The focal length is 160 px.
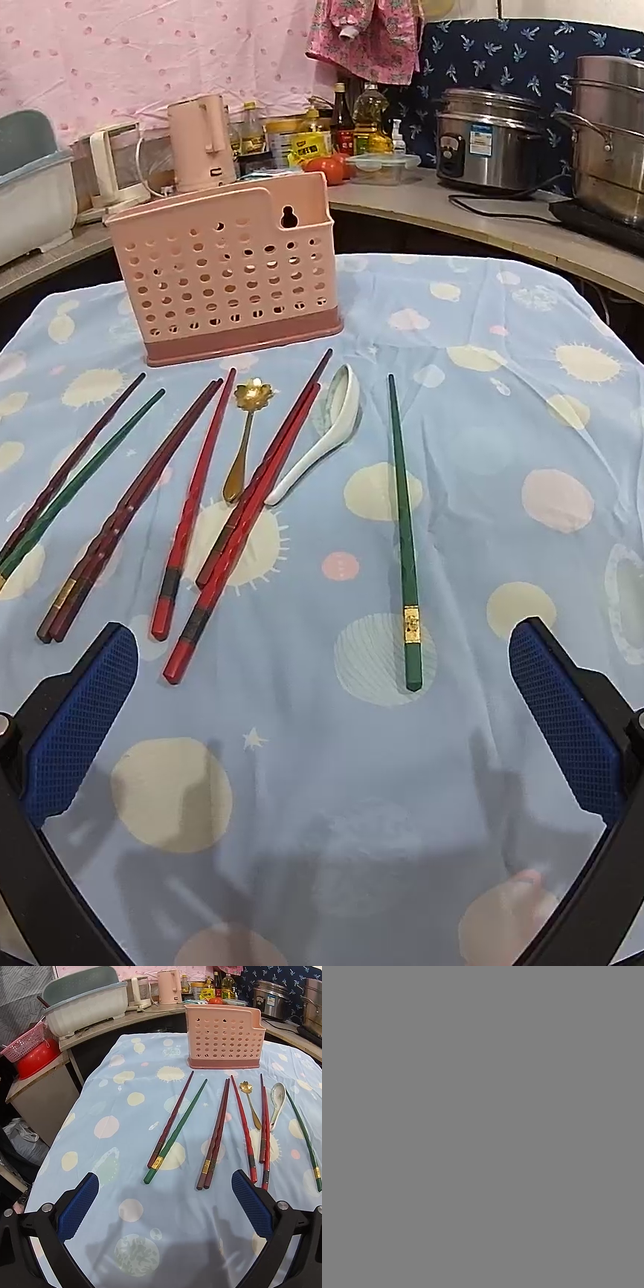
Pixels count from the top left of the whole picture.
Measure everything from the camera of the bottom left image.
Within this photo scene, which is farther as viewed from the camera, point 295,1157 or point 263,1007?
point 263,1007

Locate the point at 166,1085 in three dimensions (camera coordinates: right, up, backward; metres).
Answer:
(0.011, 0.083, -0.320)

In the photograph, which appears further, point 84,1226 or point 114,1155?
point 114,1155

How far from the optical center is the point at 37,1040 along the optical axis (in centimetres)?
53.2

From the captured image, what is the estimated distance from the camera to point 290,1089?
0.893 feet

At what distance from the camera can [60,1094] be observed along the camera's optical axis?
63.9 centimetres

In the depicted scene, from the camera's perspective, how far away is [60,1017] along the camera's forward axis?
1.528ft

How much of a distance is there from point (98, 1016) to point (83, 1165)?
67.7cm

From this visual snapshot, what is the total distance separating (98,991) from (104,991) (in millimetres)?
30

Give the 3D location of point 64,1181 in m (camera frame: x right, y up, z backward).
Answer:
(-0.142, -0.080, -0.201)

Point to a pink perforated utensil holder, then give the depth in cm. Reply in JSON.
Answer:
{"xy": [225, 1037], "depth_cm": 28.9}

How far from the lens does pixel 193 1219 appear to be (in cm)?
15.8

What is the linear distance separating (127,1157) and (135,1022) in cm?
63.2

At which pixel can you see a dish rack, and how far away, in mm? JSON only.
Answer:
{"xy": [84, 1012], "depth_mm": 513}

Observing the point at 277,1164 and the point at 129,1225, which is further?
the point at 277,1164

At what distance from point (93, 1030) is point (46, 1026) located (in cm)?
29.8

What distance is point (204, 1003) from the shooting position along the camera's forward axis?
0.785 metres

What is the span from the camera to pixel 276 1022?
0.639 m

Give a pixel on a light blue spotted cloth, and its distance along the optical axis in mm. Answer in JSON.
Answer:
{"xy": [124, 1100], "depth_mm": 302}

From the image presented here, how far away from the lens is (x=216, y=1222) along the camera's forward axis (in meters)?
0.151
